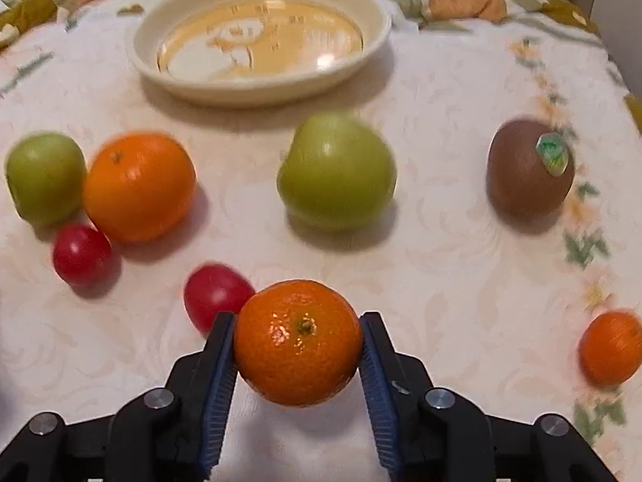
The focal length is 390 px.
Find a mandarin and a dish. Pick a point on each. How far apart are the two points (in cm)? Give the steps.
Mandarin: pixel (298, 341), depth ≈ 9.6 cm
Dish: pixel (260, 45), depth ≈ 28.6 cm
Gap in the image plane ≈ 17.3 cm
Depth gap = 28.6 − 9.6 = 19.0 cm
Distance = √(gap in the image plane² + depth gap²) = √(17.3² + 19.0²) = 25.7 cm
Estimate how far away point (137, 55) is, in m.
0.242
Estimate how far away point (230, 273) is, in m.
0.159
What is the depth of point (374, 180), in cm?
16.6
